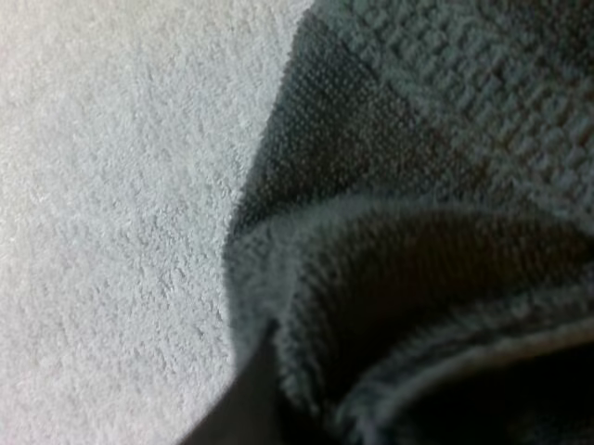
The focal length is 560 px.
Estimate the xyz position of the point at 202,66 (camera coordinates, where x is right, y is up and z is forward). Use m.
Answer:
(-0.037, 0.060, 0.208)

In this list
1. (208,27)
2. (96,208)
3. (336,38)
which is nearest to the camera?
(336,38)

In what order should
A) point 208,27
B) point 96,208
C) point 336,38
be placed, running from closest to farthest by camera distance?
point 336,38 → point 208,27 → point 96,208

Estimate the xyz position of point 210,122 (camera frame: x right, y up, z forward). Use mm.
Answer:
(-34, 40, 207)

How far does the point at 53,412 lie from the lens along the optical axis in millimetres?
253

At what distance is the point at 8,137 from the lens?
10.35 inches

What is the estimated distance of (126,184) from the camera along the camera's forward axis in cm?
22.8

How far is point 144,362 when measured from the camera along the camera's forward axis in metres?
0.225

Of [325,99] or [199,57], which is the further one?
[199,57]

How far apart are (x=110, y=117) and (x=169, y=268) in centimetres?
6.8

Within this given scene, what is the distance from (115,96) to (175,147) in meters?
0.038

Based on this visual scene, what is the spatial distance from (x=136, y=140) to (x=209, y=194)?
0.042 meters

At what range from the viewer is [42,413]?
256 mm

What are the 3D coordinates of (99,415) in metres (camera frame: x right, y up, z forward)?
(-0.085, -0.077, 0.238)

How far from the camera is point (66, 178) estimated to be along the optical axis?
0.245 meters

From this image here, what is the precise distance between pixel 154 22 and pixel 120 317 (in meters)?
0.117

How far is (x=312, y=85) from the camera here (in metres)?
0.143

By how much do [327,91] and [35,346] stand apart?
0.631 feet

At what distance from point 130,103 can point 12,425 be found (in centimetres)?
16.3

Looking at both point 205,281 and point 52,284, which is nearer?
point 205,281

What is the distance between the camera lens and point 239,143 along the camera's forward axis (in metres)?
0.201

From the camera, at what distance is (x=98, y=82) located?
23.4cm

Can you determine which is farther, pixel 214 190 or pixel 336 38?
pixel 214 190
